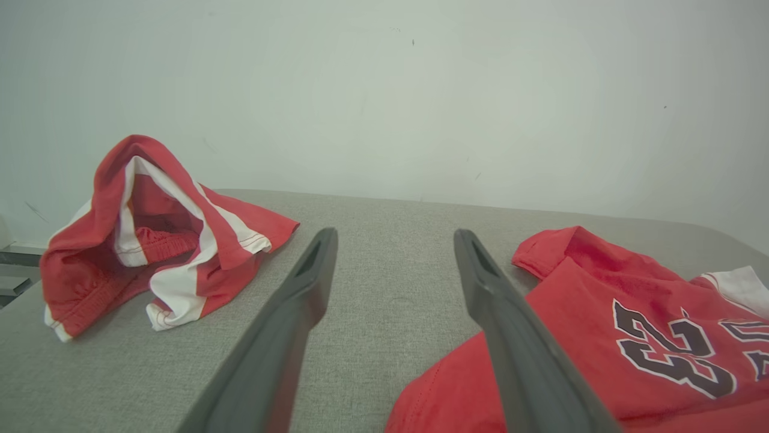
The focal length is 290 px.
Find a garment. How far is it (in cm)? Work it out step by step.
Pixel: (161, 236)
Edges: (76, 213), (218, 307)
Size in pixels = √((218 - 76)² + (307 - 213)²) = 170 px
Physical size ≈ 13.0 cm
Depth = focal length · physical size / size in pixels = 290 · 13.0 / 170 = 22.2 cm
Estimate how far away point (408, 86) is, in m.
0.577
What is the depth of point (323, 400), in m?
0.196
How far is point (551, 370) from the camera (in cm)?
5.9
